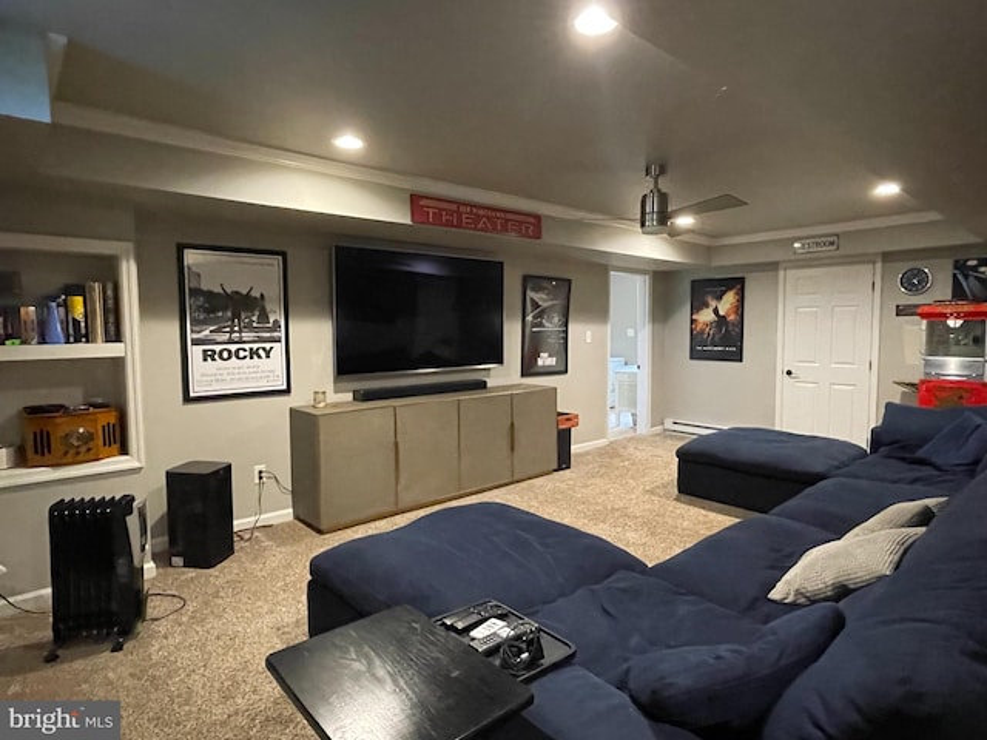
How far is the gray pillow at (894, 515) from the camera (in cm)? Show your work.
Opposite edges: (843, 536), (946, 498)
Physical size: about 39.5 cm
Size in the image = sqrt((946 - 843)^2 + (536 - 498)^2) = 110 px
Focal length: about 580 px
Depth = focal length * physical size / size in the image = 580 * 39.5 / 110 = 208.3 cm
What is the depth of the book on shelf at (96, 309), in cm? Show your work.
Opposite edges: (94, 281), (96, 343)
Physical size: about 30.6 cm
Size in the image = sqrt((96 - 94)^2 + (343 - 281)^2) = 62 px
Depth = focal length * physical size / size in the image = 580 * 30.6 / 62 = 286.3 cm
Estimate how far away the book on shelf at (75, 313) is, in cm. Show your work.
Opposite edges: (73, 283), (78, 343)
Physical size: about 29.1 cm
Size in the image = sqrt((78 - 73)^2 + (343 - 283)^2) = 60 px
Depth = focal length * physical size / size in the image = 580 * 29.1 / 60 = 281.3 cm
